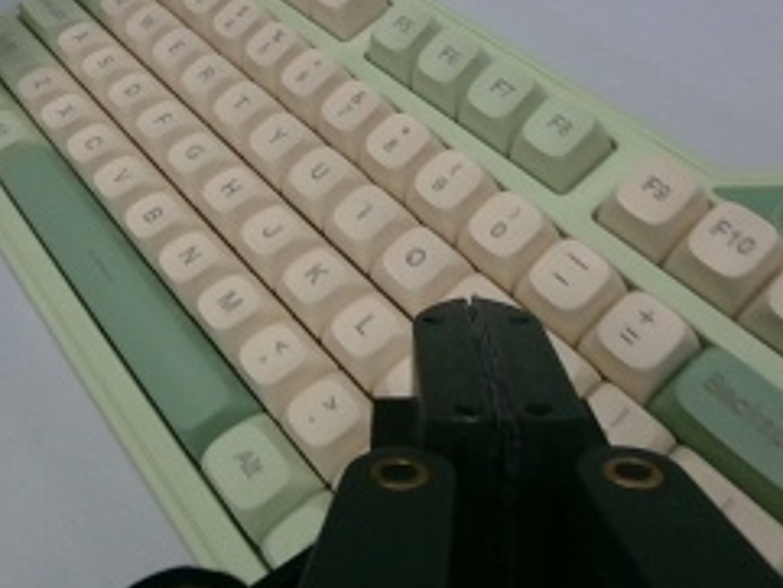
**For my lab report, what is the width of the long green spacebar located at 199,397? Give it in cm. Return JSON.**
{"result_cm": 1.7}

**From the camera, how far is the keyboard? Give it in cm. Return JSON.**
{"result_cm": 18.6}

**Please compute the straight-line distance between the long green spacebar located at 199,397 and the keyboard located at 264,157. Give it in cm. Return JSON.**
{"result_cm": 6.8}

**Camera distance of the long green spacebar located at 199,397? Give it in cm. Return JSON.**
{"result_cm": 15.4}

